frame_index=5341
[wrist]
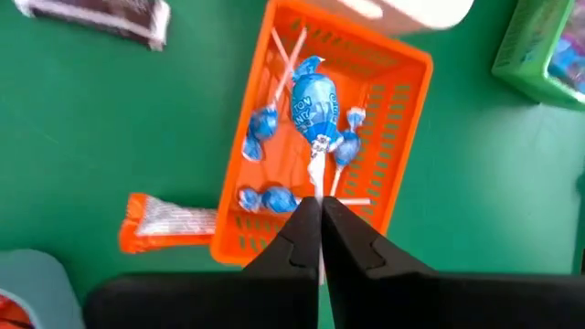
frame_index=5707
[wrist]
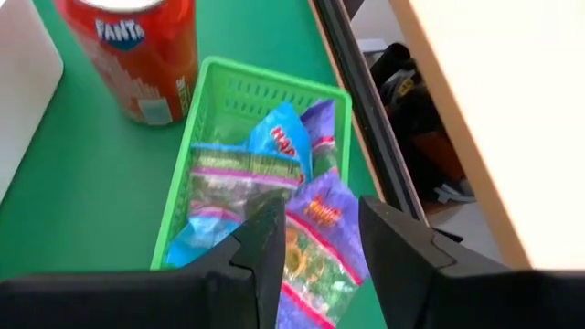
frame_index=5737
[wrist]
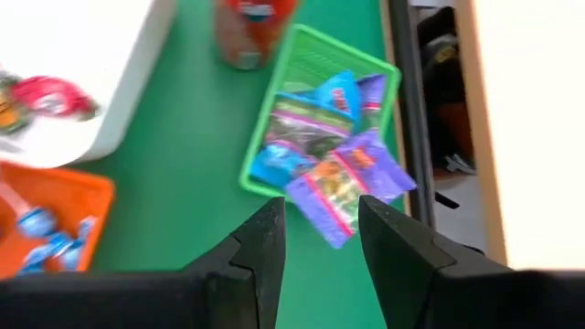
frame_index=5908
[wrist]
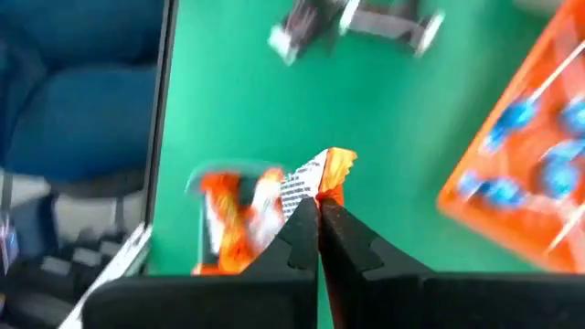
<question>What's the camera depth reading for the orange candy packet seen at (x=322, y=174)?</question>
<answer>Roughly 114mm from the viewpoint.</answer>
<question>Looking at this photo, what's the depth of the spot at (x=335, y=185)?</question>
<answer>That's 113mm.</answer>
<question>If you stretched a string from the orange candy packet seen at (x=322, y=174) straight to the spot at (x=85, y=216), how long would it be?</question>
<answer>~1094mm</answer>
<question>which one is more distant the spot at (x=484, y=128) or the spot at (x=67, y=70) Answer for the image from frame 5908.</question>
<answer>The spot at (x=67, y=70), by depth.</answer>
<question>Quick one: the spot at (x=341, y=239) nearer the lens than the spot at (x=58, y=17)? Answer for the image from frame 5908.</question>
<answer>Yep</answer>
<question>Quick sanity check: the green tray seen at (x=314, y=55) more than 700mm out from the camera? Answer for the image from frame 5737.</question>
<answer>Nope</answer>
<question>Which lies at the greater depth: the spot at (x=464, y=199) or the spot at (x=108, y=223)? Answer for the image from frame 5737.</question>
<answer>The spot at (x=464, y=199) is further.</answer>
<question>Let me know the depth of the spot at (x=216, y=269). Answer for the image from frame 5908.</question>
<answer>Around 252mm.</answer>
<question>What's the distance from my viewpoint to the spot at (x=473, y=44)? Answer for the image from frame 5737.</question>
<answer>The camera is 369mm from the spot at (x=473, y=44).</answer>
